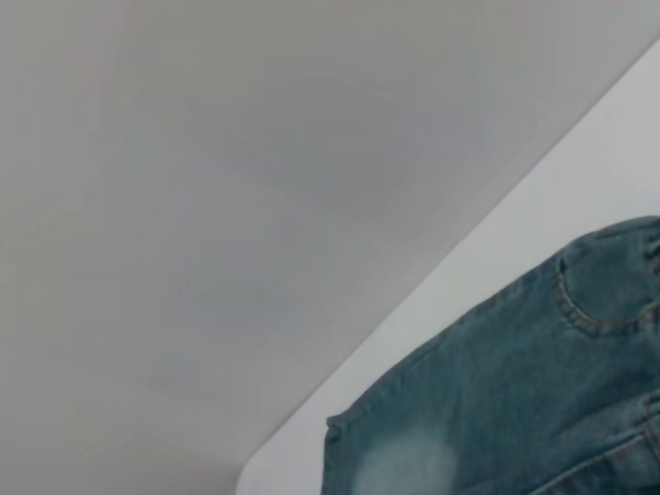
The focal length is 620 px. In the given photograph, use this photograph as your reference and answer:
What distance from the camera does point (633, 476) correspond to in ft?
0.90

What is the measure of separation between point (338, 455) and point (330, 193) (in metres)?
0.28

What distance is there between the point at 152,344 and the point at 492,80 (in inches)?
20.17

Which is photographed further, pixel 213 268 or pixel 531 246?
pixel 213 268

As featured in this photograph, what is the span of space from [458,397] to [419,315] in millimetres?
150

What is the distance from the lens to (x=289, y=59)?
1.509ft

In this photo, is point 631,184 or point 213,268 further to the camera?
point 213,268

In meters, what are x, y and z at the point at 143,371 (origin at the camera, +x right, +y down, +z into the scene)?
(-0.248, 0.159, 0.807)

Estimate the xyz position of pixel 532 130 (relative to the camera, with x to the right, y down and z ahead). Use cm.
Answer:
(15.1, -9.1, 48.6)

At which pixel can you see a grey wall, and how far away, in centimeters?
(207, 206), 58.0 centimeters

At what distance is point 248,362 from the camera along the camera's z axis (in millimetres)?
773

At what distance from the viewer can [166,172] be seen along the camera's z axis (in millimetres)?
552

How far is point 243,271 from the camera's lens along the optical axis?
2.113ft

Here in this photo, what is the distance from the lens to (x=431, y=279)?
61.9 cm

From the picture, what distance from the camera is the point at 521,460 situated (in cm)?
38.2

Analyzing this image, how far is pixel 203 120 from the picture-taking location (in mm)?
508

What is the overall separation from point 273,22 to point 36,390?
663 millimetres

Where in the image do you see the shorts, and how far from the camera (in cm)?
(516,414), 40.1 cm
